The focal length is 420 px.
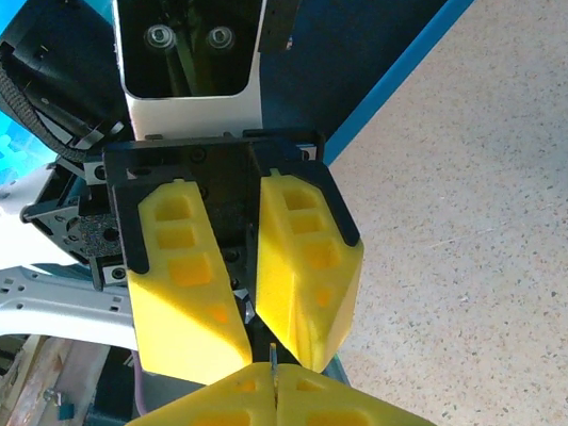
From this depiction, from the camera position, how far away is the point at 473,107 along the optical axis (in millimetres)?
478

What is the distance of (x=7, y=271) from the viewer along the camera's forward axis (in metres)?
0.38

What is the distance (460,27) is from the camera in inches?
22.53

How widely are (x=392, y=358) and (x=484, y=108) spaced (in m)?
0.29

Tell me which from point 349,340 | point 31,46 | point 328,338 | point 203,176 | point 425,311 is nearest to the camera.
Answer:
point 328,338

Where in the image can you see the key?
(273, 357)

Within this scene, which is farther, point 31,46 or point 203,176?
point 31,46

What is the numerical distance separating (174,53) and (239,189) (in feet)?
0.18

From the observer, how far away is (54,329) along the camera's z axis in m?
0.38

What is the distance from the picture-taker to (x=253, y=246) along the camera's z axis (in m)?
0.16

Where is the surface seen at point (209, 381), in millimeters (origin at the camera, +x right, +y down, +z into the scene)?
(-19, 44, 106)

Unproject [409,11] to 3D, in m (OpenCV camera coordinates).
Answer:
(0.190, -0.306, 0.649)

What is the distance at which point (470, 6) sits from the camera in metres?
0.58

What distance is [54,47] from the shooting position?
0.19 metres

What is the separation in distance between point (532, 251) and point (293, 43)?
1.474ft

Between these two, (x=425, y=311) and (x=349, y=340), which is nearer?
(x=425, y=311)

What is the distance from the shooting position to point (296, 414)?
0.218ft

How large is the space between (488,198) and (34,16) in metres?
0.38
